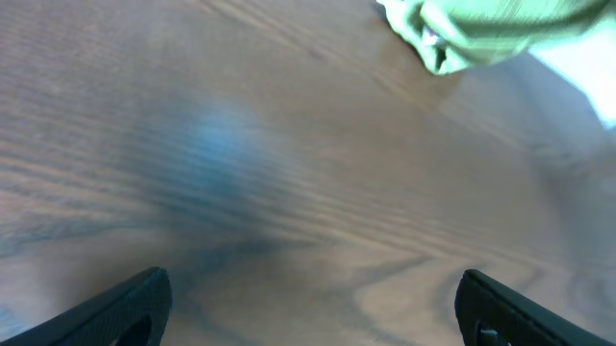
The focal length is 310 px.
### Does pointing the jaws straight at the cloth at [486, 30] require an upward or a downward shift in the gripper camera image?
up

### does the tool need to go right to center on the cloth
yes

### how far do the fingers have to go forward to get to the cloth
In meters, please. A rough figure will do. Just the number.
0.31

